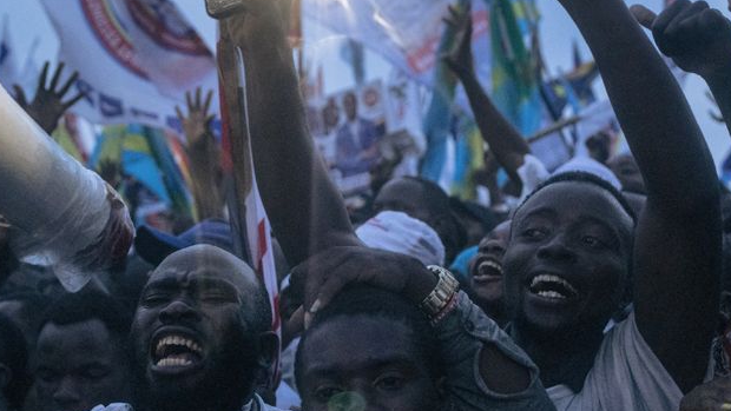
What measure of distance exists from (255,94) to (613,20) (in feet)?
3.21

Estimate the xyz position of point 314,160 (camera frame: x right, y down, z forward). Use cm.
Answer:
(-14, -13, 291)

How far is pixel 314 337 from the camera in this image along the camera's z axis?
2.41 meters

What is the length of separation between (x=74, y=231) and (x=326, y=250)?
70cm

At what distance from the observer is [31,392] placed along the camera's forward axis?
426 centimetres

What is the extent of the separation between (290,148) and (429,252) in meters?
1.85

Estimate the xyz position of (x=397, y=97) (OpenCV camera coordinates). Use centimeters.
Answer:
(32, -106, 1020)

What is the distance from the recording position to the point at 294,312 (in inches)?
157

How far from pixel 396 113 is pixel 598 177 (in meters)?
7.09

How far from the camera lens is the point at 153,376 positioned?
9.07 ft

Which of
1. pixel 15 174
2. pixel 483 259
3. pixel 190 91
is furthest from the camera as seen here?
pixel 190 91

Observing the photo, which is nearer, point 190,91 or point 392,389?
point 392,389

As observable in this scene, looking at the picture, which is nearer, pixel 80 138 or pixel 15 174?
pixel 15 174

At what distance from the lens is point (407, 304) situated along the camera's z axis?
2.44 m

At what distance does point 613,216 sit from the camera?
2.92m

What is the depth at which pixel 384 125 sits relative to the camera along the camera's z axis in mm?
10158

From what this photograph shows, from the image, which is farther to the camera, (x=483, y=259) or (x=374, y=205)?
(x=374, y=205)

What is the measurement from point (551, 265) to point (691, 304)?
403 mm

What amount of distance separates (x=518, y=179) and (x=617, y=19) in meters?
3.44

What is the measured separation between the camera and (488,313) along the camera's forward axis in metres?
4.01

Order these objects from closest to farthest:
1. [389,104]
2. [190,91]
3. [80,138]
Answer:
[190,91], [389,104], [80,138]

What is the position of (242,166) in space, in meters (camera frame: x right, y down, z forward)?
(-0.42, -0.13, 3.54)

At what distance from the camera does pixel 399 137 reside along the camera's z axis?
31.0ft
